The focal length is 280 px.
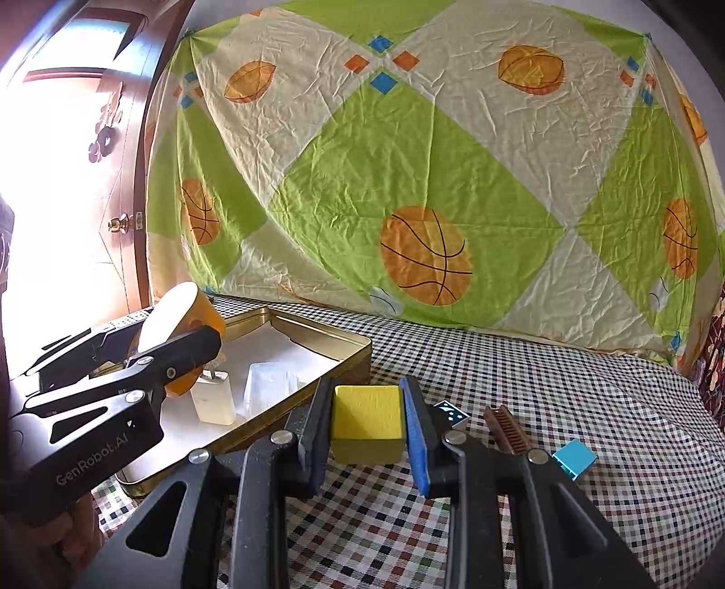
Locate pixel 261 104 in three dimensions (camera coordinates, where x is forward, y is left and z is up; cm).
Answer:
(41.6, 21.0, 41.6)

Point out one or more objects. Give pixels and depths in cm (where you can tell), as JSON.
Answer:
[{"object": "yellow cube", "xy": [367, 418], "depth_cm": 9.9}, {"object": "checked bench", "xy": [566, 389], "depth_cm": 29.5}, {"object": "toy", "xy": [188, 317], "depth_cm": 12.1}, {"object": "pale clear block", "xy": [212, 400]}]

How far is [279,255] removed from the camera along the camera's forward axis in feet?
1.74

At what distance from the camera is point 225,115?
435 millimetres

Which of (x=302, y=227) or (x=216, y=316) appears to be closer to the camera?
(x=216, y=316)

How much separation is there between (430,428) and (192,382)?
0.12 metres

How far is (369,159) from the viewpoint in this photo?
40.4cm

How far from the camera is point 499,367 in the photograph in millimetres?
355

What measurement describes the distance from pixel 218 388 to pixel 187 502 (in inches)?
7.16

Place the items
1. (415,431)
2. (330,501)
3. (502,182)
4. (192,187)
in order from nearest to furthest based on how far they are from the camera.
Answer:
(415,431), (330,501), (502,182), (192,187)

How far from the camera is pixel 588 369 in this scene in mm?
326

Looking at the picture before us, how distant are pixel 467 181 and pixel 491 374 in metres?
0.29

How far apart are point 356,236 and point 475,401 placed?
0.31 metres

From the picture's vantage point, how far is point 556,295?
0.38 meters

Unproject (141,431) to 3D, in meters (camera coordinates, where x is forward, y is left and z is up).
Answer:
(0.062, 0.073, -0.039)

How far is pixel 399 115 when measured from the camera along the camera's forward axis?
0.37 m

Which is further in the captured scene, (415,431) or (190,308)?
(190,308)

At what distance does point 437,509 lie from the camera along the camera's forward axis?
15.8 centimetres
